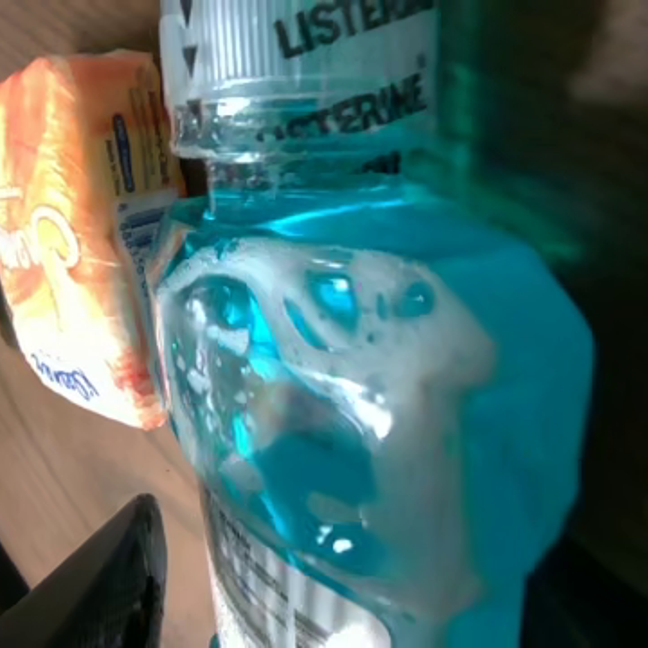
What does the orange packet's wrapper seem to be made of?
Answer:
It seems to be made of thin, shiny plastic film.
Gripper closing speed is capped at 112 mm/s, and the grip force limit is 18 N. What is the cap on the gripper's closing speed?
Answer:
112 mm/s
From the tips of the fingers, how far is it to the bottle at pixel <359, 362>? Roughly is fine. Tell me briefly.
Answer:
Distance from the fingertips to the bottle at pixel <359, 362>: 5cm.
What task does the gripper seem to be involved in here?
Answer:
Picking up or handling a mouthwash bottle
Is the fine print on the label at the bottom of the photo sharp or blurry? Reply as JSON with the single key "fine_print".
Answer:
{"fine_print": "blurry"}
